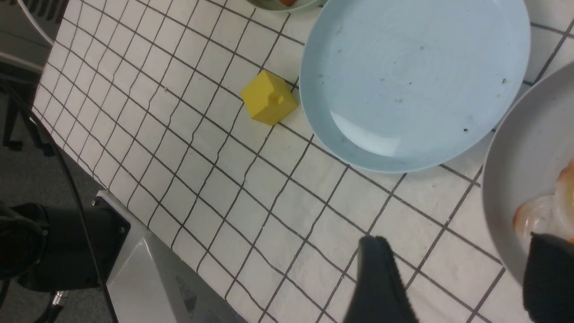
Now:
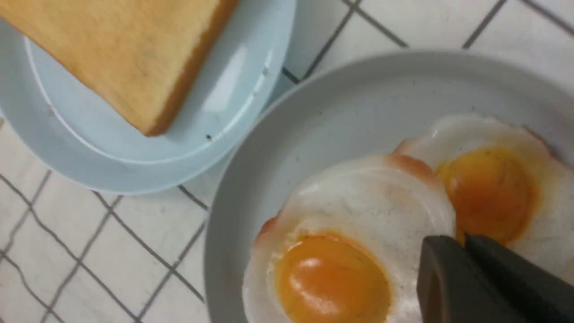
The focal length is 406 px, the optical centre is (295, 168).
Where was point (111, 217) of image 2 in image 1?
[392, 198]
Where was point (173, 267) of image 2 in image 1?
[445, 225]
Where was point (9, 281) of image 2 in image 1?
[310, 257]
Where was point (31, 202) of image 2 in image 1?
[327, 201]
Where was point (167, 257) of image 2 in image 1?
[439, 219]
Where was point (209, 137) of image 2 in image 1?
[466, 130]
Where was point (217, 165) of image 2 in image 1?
[475, 148]
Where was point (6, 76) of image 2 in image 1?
[317, 116]
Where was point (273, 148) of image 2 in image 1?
[522, 126]
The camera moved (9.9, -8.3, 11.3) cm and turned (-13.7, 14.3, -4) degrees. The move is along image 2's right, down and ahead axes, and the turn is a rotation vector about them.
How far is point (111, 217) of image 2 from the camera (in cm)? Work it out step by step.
Match in image 1: (392, 198)
Lens distortion: small
Without the rotation = (392, 198) rotated by (13.7, -14.3, 4) degrees = (290, 103)
Disparity in x = 290 − 111 = 179 px
Pixels from centre = 290 − 295 = -5 px
Depth = (focal length × move right − pixels from centre × move ahead) / disparity = (406 × 9.9 − (-5) × 11.3) / 179 = (4019.4 − (-56.5)) / 179 = 4075.9 / 179 = 22.8 cm
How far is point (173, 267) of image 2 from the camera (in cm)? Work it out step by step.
Match in image 1: (445, 225)
Lens distortion: small
Without the rotation = (445, 225) rotated by (13.7, -14.3, 4) degrees = (336, 133)
Disparity in x = 336 − 173 = 163 px
Pixels from centre = 336 − 295 = 41 px
Depth = (focal length × move right − pixels from centre × move ahead) / disparity = (406 × 9.9 − 41 × 11.3) / 163 = (4019.4 − 463.3) / 163 = 3556.1 / 163 = 21.8 cm
